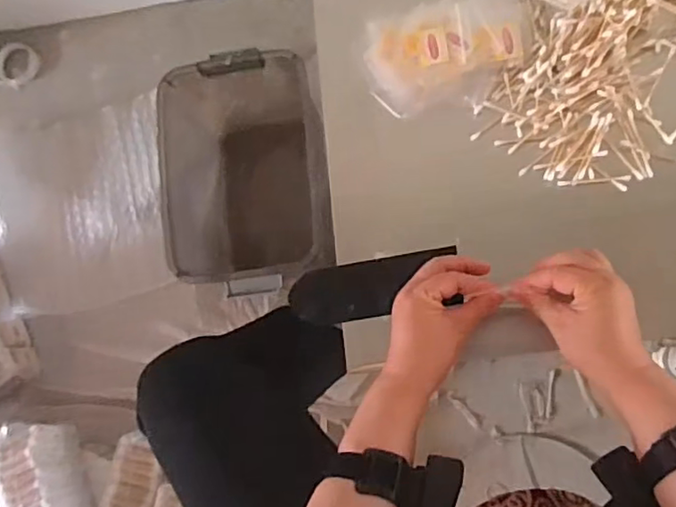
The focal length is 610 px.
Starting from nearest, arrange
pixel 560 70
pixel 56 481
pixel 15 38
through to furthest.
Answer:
pixel 560 70, pixel 56 481, pixel 15 38

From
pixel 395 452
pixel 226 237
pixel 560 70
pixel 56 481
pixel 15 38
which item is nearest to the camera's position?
pixel 395 452

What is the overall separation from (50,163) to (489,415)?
944 millimetres

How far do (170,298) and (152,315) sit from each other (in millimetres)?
49

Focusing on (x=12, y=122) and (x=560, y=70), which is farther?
(x=12, y=122)

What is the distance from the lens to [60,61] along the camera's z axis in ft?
4.368

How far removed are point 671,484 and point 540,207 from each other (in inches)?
11.43

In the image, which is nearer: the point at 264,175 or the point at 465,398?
the point at 465,398

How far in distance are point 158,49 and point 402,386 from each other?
0.938 meters

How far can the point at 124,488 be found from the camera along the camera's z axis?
1.008 meters

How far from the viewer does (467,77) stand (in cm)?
62.6

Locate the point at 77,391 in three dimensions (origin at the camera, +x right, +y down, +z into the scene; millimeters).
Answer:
(-471, 258, 1171)

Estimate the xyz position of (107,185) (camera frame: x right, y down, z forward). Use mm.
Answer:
(-428, -125, 1227)

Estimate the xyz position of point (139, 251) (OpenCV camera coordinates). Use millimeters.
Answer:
(-359, 0, 1184)

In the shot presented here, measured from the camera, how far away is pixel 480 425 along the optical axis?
0.980m

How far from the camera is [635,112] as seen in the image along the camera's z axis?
58.5 centimetres

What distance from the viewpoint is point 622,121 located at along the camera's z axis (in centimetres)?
58.4

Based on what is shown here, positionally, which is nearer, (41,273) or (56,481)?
(56,481)

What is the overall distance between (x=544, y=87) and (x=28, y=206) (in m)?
1.016

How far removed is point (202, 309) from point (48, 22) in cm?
66.4

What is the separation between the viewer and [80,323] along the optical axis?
119.6 cm

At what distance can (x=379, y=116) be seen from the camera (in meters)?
0.658

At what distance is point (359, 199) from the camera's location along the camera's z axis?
64.8 cm
